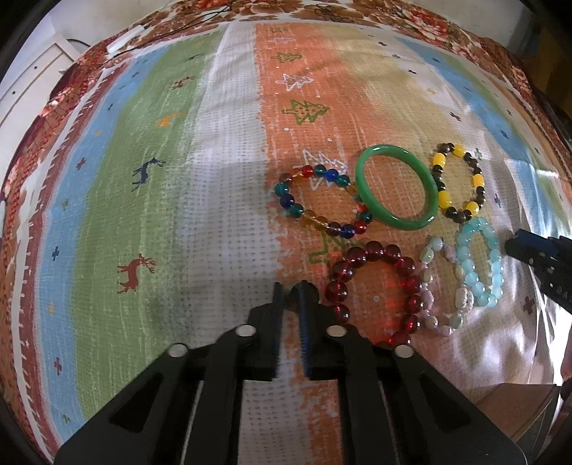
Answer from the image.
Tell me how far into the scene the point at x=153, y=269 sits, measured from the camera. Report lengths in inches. 4.9 in
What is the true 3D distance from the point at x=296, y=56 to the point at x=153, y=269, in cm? 30.2 cm
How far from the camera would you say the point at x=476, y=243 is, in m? 0.134 m
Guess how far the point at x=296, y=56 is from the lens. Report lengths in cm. 22.5 cm
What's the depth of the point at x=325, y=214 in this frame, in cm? 14.3 cm
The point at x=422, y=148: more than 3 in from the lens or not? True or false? true
